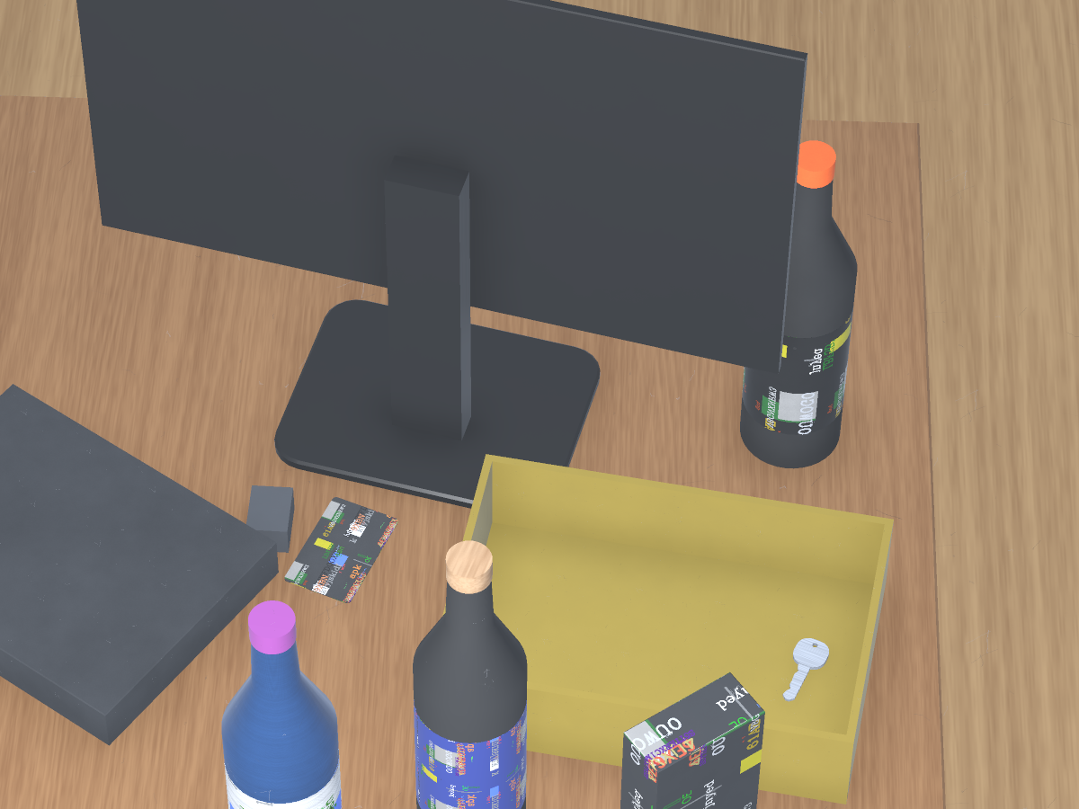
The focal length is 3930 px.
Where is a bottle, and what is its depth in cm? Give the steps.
Location: (280, 725)
Opposite edges: (225, 708), (331, 703)
Span in the image = sqrt((331 - 225)^2 + (708 - 703)^2) = 106 px
Real span: about 6.9 cm
Depth = focal length * real span / span in the image = 3930 * 6.9 / 106 = 255.8 cm
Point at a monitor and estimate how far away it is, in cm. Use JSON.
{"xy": [458, 201], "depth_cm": 275.6}
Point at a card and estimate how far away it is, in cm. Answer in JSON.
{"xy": [341, 550], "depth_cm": 290.2}
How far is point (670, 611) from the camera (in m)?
2.87
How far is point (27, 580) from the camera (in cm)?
283.6
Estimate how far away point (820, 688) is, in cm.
282.2
